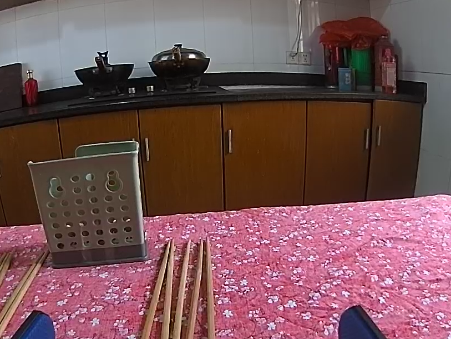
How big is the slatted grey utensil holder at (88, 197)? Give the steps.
True size ≈ 15.9 cm
Edge pixels: (82, 145), (93, 264)
Apparent size = √((93 − 82)² + (264 − 145)²) = 120 px
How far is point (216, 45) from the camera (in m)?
1.956
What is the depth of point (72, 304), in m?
0.352
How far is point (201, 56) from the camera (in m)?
1.658
